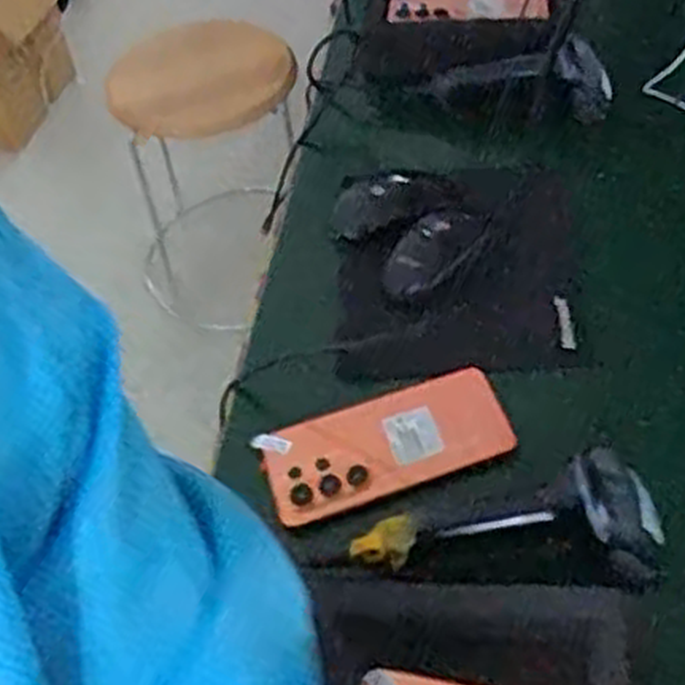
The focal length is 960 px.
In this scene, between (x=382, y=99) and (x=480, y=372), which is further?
(x=382, y=99)

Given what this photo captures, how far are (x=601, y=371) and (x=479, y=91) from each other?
12.21 inches

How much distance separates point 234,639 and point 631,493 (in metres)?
0.303

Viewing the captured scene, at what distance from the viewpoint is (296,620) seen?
407 mm

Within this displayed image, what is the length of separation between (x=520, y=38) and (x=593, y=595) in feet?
1.831

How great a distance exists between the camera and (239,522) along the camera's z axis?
40.2cm

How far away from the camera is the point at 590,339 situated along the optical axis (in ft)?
2.402

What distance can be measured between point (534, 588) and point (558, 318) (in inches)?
9.58

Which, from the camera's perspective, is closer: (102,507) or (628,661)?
(102,507)

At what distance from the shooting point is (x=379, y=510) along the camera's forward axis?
655 mm

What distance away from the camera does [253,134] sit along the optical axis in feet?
4.962

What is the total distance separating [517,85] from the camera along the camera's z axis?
0.868 meters

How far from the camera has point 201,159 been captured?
1.612 m

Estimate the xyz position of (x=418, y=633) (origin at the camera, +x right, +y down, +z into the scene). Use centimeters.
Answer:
(4.5, 16.1, 57.6)

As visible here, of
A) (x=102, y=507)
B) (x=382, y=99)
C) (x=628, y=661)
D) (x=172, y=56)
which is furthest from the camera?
(x=172, y=56)

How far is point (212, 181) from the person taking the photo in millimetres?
1625

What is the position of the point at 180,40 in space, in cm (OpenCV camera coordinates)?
(-27.0, -50.2, 157.1)

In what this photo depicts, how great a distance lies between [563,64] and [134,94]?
93.2 cm

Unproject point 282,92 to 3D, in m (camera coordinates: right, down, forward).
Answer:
(-0.095, -0.391, 1.481)

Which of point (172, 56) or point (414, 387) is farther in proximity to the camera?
point (172, 56)

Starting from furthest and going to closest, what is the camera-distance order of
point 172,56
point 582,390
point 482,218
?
point 172,56 → point 482,218 → point 582,390

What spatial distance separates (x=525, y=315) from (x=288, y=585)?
401mm

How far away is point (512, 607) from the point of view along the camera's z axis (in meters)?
0.571
